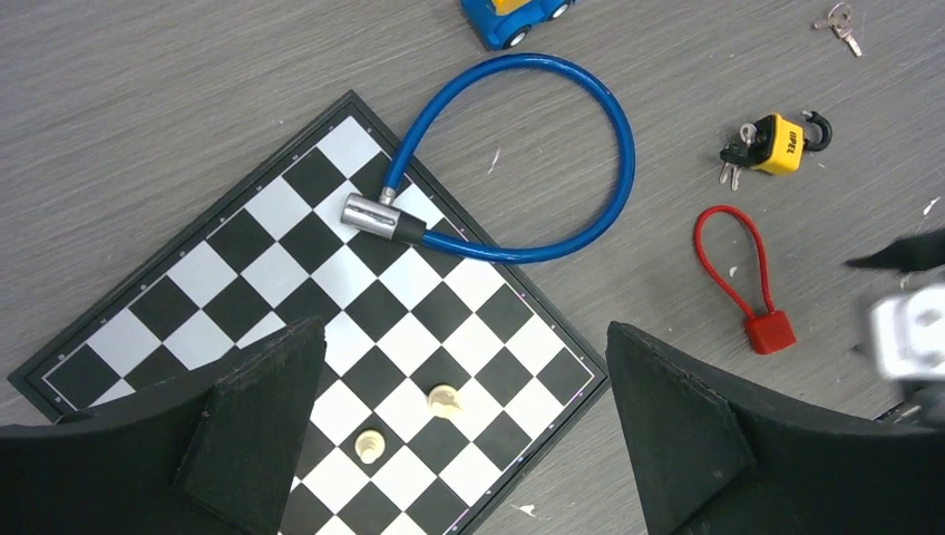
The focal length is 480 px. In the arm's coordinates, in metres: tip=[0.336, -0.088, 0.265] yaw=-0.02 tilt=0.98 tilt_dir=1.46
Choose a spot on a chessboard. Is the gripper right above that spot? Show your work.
Chessboard: pixel (438, 318)
Spot straight below the gripper: (427, 323)
Offset right in the image ≈ 0.009 m
Offset up in the image ≈ 0.003 m
Image right, in the arm's axes = (cos(yaw), sin(yaw)) = (cos(-0.02), sin(-0.02)) = (1.000, -0.020)
Image up, in the arm's axes = (-sin(yaw), cos(yaw)) = (0.020, 1.000)
Move = offset right × image right + offset up × image up = 0.009 × (1.000, -0.020) + 0.003 × (0.020, 1.000) = (0.009, 0.003) m
Goal = tip + move = (0.336, -0.088) + (0.009, 0.003) = (0.345, -0.085) m
Length of the move = √(0.009² + 0.003²) = 0.009 m
Lined up (within 0.02 m)? 0.009 < 0.02, so yes
